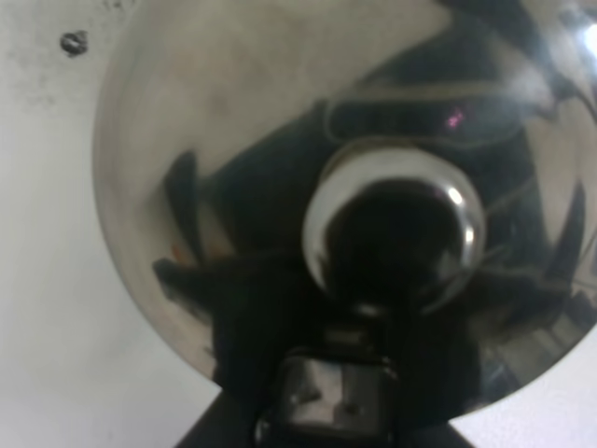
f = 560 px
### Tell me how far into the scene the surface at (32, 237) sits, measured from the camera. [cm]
19.4 centimeters.

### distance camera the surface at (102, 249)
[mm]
194 millimeters.

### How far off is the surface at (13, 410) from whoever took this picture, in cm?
21.5 centimeters.

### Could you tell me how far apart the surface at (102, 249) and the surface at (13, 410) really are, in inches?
3.0 inches.

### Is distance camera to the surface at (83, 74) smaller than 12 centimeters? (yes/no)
No.

